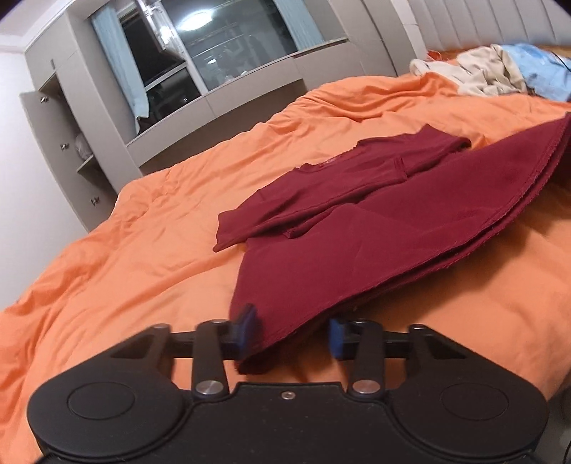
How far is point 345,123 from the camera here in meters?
0.84

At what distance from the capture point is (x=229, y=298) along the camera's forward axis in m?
0.22

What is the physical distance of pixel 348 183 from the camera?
1.298ft

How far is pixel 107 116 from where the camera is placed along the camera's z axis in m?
1.49

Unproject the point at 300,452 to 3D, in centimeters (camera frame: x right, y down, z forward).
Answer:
(0.2, 3.9, 3.9)

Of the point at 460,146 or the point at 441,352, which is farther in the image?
the point at 460,146

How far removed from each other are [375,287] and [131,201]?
1.27 metres

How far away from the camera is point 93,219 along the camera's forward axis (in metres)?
1.72

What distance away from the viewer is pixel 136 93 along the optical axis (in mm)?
1735

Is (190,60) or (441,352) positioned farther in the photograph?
(190,60)

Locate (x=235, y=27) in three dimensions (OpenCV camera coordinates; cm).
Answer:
(-55.6, -224.5, 201.3)

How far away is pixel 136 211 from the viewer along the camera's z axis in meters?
1.03

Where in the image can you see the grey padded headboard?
(474, 21)

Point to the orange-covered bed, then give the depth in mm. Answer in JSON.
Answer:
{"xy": [135, 250], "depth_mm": 652}

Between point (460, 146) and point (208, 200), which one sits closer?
point (460, 146)

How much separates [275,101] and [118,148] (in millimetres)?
1255

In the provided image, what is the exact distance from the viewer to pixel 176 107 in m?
2.23

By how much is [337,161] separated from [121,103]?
2.18m

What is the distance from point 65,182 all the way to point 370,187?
2214 millimetres
